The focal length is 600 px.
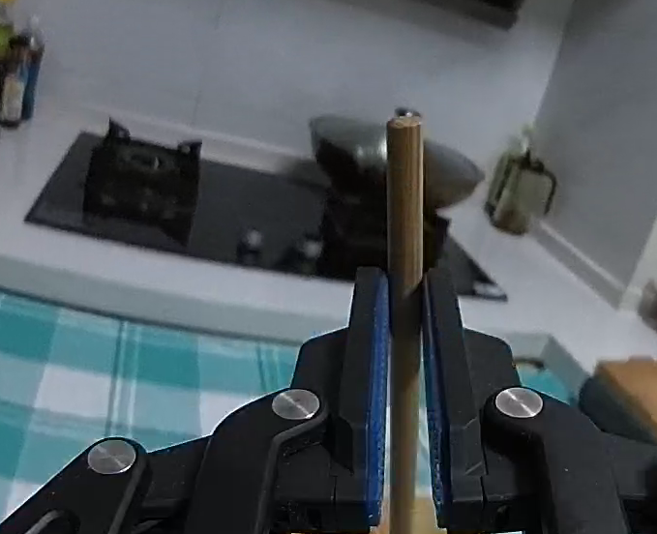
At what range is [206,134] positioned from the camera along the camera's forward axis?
4.024 ft

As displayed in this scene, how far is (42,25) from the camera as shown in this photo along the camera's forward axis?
1.047 metres

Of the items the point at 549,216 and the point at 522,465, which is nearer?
the point at 522,465

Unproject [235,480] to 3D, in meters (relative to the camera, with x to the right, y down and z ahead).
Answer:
(-0.012, 0.028, 0.073)

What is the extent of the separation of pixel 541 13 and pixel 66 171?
3.546 ft

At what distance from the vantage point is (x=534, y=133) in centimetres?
135.5

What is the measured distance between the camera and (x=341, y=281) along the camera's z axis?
88.0 cm

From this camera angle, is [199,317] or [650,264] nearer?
[199,317]

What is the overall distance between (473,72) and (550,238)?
41.6 cm

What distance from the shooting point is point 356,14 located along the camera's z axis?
45.91 inches

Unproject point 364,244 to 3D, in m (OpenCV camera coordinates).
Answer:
(0.060, -0.038, 1.008)

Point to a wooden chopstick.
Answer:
(404,230)

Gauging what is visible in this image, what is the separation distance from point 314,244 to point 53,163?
0.469 m

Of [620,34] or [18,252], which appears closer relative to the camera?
[18,252]

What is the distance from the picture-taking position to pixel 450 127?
132.7 centimetres

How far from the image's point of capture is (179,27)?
1112mm

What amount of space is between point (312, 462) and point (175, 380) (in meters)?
0.612

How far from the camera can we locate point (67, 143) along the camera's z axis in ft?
3.385
